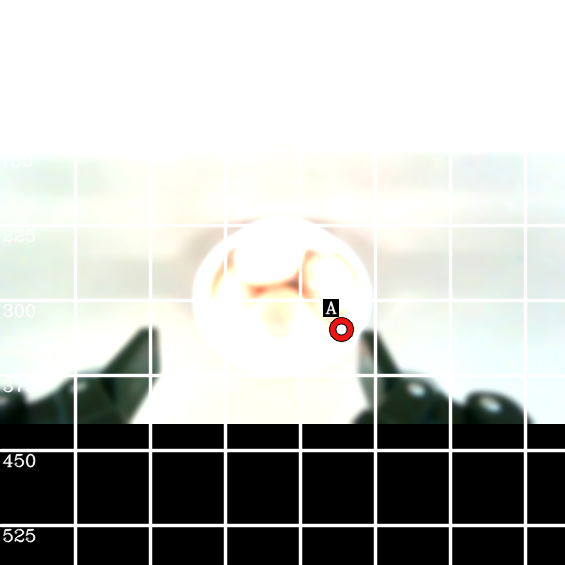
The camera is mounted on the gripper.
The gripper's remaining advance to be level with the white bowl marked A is 8.4 cm.
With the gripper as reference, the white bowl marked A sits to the right.
